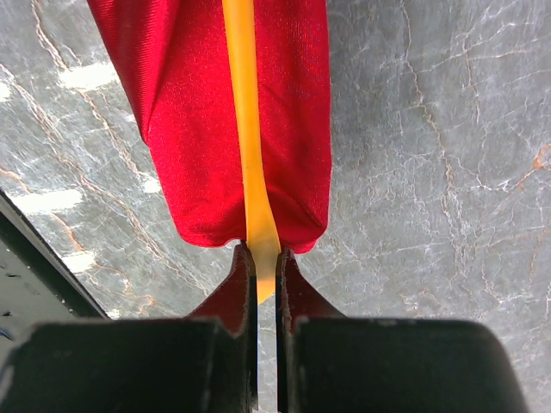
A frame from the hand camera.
[request] What's the camera's distance to the spot at pixel (451, 96) in cm? Return JSON.
[reply] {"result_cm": 16}
[request] What's the camera's distance to the spot at pixel (359, 396) in cm? Return JSON.
[reply] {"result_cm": 3}
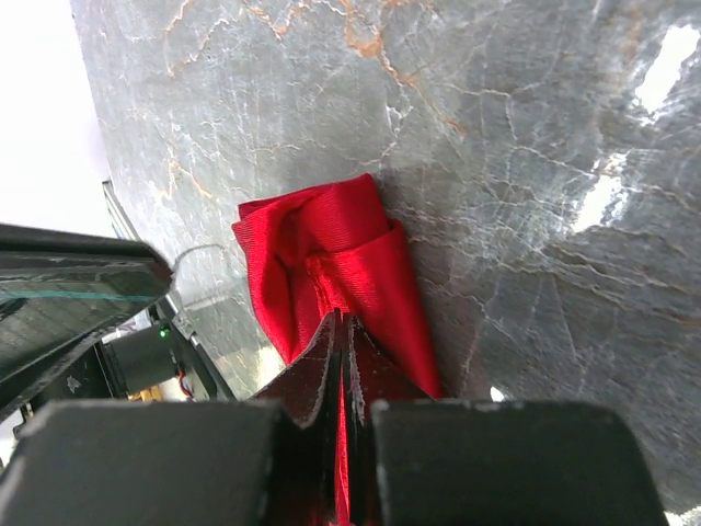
[request] What's the camera's distance to the spot at pixel (209, 193) in cm? Return JSON.
[reply] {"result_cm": 26}
[request] What's the camera's distance to the spot at pixel (696, 272) in cm? Return JSON.
[reply] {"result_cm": 7}
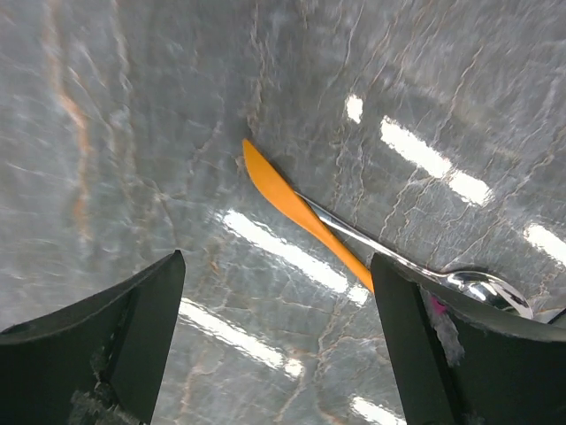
[request] What's the camera's distance to the spot at pixel (140, 348) in cm? Return JSON.
[reply] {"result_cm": 10}
[request] What's the camera's distance to the spot at pixel (398, 115) in cm? Return JSON.
[reply] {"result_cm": 17}
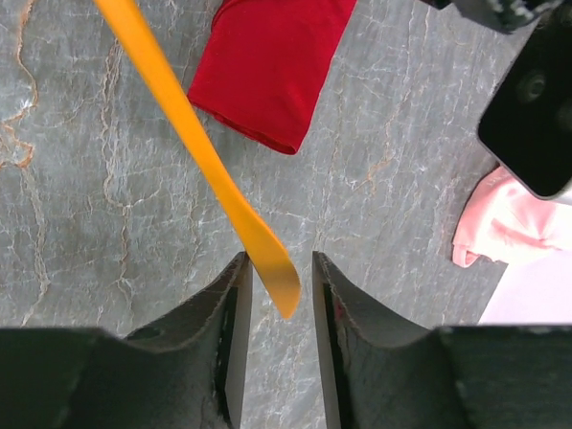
[request] What's the camera's distance to the spot at pixel (307, 20) in cm? Return JSON.
[reply] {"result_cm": 25}
[request] What's the camera's distance to the spot at pixel (271, 145) in cm? Return JSON.
[reply] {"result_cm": 26}
